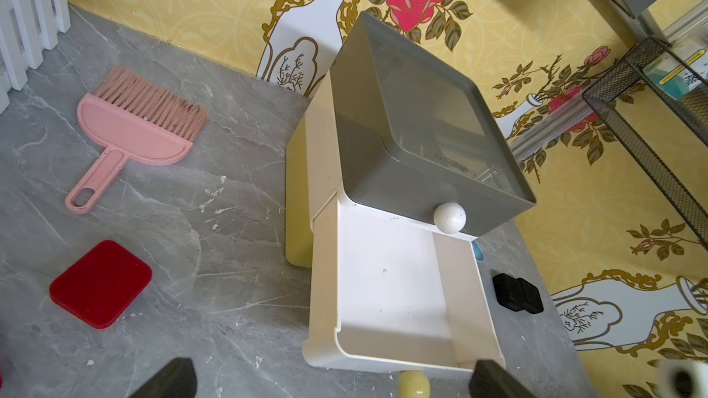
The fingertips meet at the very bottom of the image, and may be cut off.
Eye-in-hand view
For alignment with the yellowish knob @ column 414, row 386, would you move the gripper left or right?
right
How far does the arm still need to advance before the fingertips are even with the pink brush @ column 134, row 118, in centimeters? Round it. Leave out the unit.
30
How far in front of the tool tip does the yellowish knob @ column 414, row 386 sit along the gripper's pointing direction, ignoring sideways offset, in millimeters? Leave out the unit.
100
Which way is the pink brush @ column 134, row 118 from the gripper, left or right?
left
